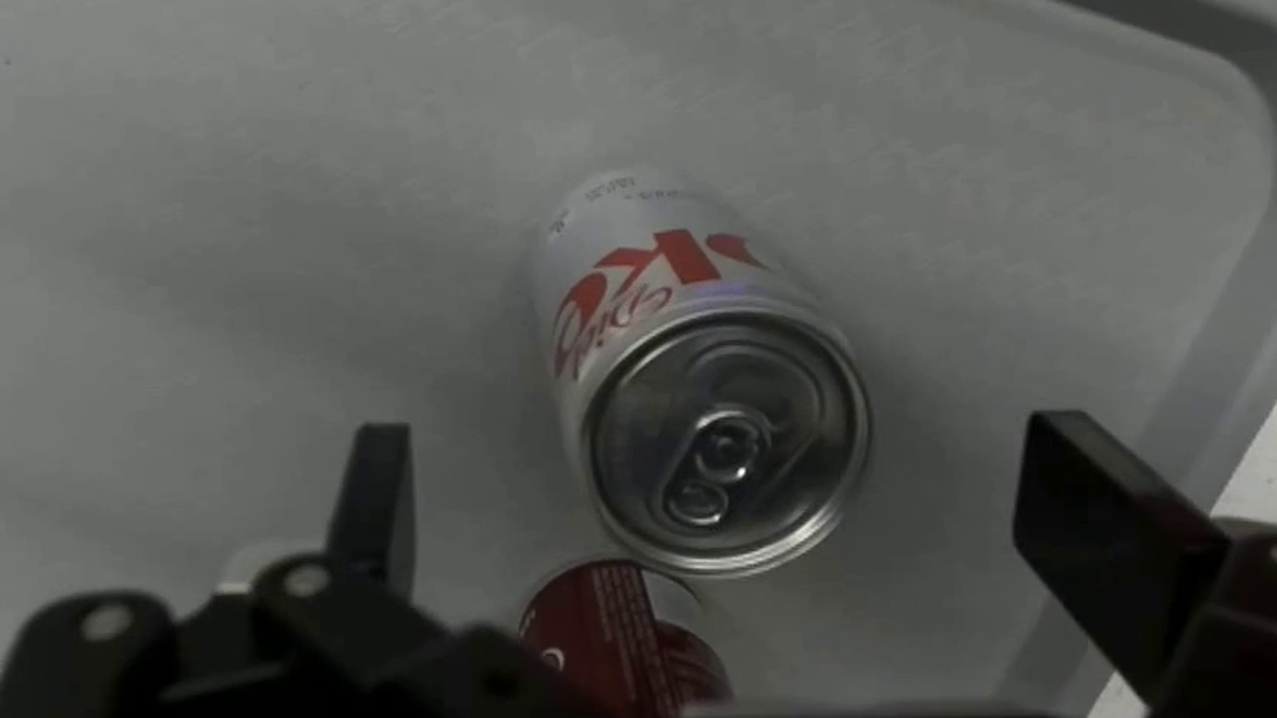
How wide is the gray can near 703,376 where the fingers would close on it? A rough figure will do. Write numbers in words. five centimetres
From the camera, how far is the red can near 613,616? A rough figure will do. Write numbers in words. thirty centimetres
